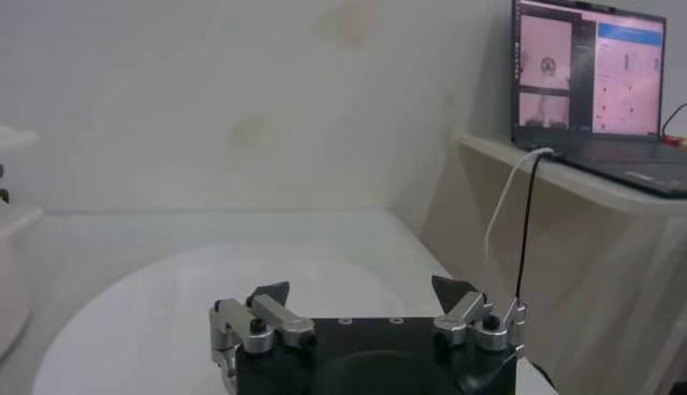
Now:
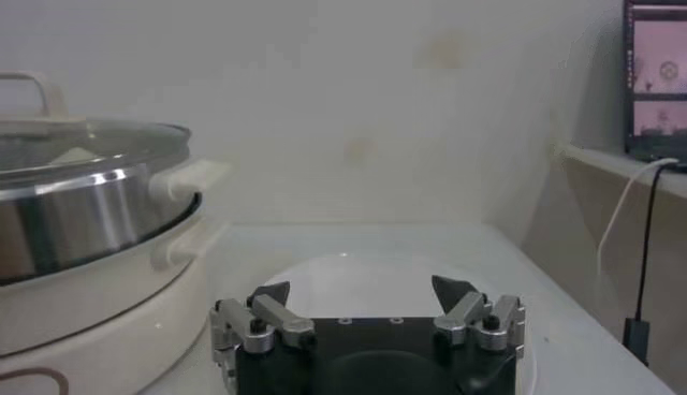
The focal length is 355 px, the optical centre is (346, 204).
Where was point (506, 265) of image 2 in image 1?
[400, 253]
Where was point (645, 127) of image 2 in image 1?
[529, 118]
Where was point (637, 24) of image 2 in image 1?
[523, 18]
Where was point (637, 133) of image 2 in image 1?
[521, 124]
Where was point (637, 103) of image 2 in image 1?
[522, 95]
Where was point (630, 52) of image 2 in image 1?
[517, 44]
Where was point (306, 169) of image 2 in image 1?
[185, 147]
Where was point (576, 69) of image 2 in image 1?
[472, 57]
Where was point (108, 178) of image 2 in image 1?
out of view
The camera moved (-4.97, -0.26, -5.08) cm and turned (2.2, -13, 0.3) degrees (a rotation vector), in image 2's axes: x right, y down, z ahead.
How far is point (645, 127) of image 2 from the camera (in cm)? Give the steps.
In image 1: (529, 118)
Lens distortion: small
Without the rotation = (529, 118) rotated by (-2.2, 13, -0.3) degrees = (644, 118)
Parallax in y = 118 − 127 = -9 px, too small to triangulate
Depth by eye ≈ 59.4 cm
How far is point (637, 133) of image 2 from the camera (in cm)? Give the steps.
In image 1: (521, 124)
Lens distortion: small
Without the rotation = (521, 124) rotated by (-2.2, 13, -0.3) degrees = (633, 126)
Parallax in y = 126 − 133 = -7 px, too small to triangulate
Depth by eye ≈ 59.2 cm
